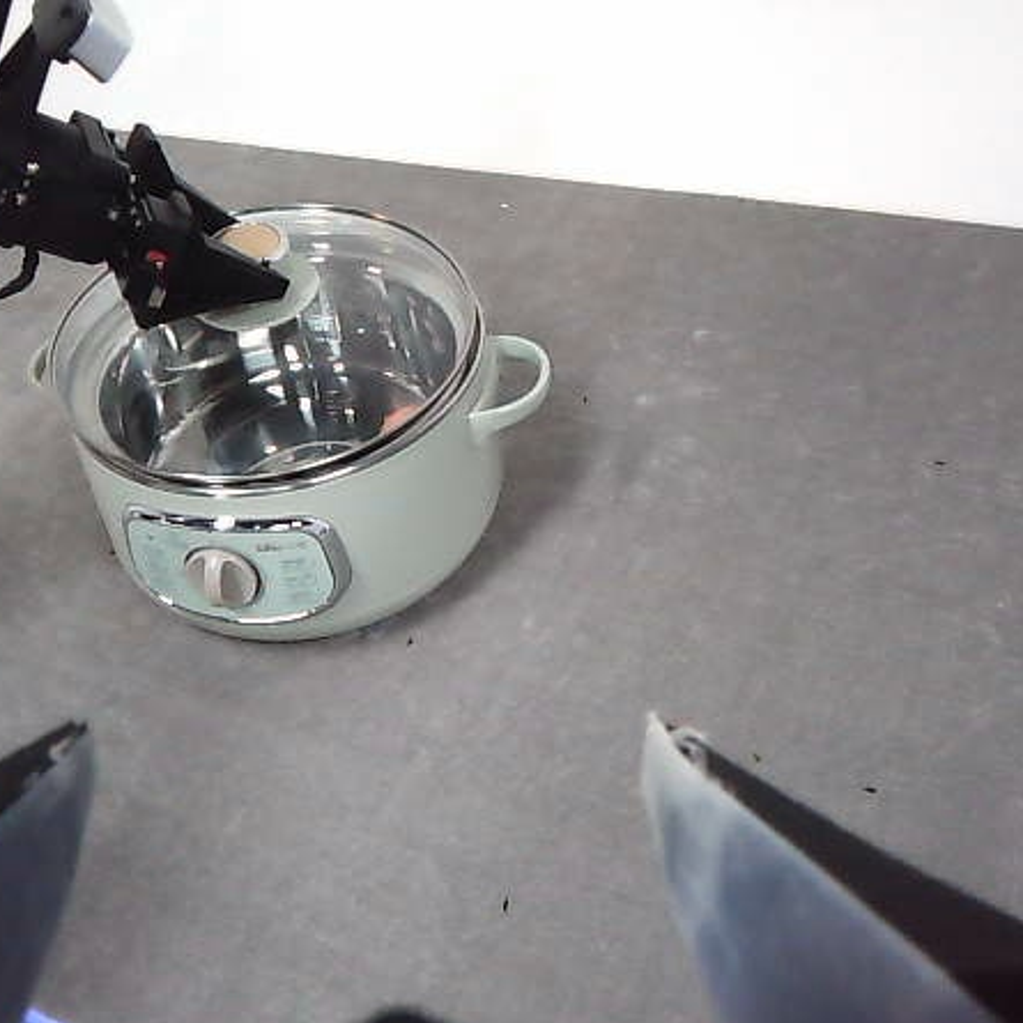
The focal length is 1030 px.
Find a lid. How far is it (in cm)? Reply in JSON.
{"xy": [260, 391], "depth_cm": 67.9}
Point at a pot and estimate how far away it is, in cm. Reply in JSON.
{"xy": [316, 396], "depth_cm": 68.4}
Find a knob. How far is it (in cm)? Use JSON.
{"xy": [219, 573], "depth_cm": 52.9}
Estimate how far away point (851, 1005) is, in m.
0.090
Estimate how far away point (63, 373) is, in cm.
58.8
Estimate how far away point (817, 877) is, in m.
0.094
